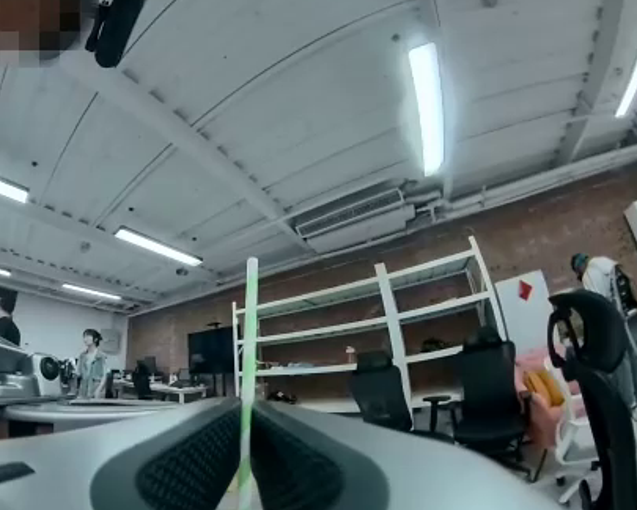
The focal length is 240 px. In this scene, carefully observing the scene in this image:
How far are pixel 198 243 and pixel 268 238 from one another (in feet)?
3.014

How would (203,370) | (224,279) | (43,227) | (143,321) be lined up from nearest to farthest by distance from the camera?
(43,227), (203,370), (224,279), (143,321)

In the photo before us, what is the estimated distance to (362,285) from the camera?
2.407 meters

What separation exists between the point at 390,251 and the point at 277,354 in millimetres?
1938

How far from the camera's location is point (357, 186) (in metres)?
2.413

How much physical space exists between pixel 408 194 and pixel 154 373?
4946 mm

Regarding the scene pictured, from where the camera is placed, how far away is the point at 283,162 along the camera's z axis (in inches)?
80.43

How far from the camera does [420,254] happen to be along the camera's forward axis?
283.1cm

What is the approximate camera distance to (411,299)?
105.52 inches

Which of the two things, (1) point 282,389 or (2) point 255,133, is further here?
(1) point 282,389

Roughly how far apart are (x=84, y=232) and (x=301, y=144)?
8.332 feet

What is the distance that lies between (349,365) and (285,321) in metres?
1.217

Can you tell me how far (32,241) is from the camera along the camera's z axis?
1.753 m

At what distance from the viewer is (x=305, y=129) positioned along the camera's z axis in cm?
179.0

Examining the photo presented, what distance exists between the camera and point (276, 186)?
2.291m

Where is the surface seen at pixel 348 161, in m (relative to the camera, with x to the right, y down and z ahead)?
(0.292, -0.848, 2.190)

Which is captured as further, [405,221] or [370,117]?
[405,221]

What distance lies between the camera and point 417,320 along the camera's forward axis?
8.107 feet

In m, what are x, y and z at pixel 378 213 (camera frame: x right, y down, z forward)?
(0.633, -0.436, 2.587)

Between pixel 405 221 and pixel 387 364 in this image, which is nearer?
pixel 387 364

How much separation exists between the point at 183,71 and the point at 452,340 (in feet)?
10.359

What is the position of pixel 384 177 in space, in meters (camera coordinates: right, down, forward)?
(0.658, -0.754, 2.370)

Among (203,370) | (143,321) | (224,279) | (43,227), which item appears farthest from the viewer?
(143,321)
